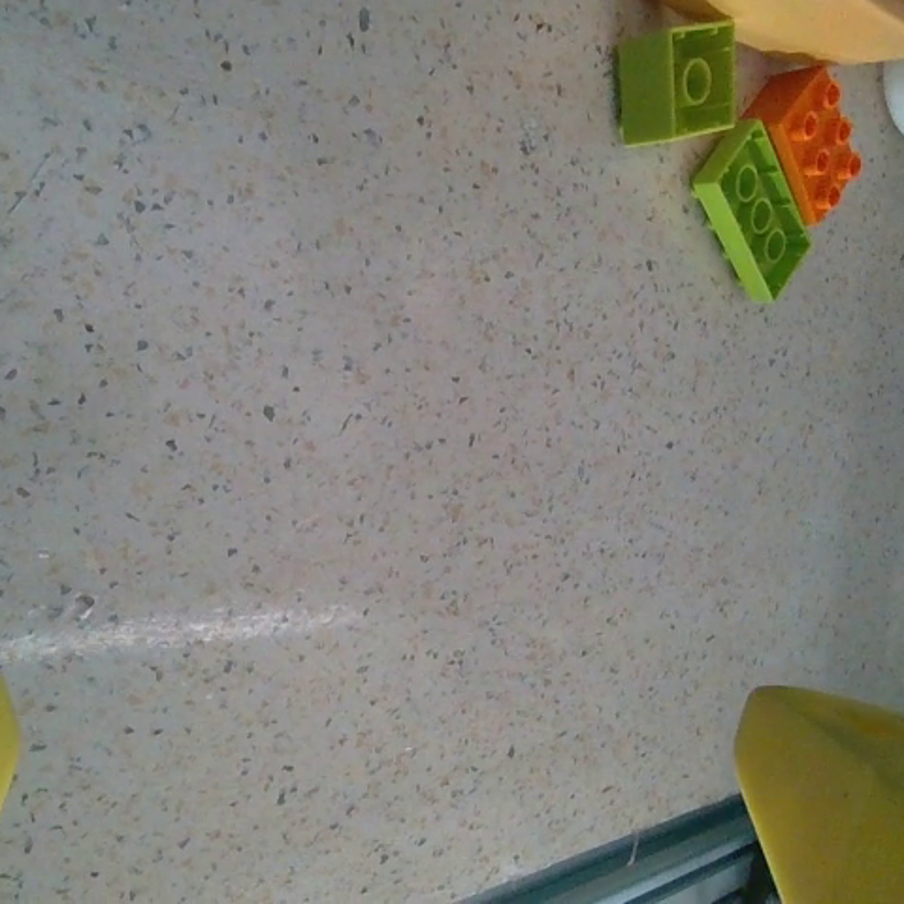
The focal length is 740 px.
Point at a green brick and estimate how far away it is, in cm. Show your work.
Pixel: (675, 70)
Edge pixels: (620, 85), (733, 81)
Span in pixels = √((733 − 620)² + (85 − 81)²) = 113 px
Physical span ≈ 3.6 cm
Depth = focal length × physical span ÷ span in pixels = 740 × 3.6 ÷ 113 = 23.6 cm
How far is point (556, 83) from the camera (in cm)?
22.5
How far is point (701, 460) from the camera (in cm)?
30.9
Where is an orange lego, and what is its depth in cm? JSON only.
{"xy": [797, 104], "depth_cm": 25.9}
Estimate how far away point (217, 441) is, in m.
0.194
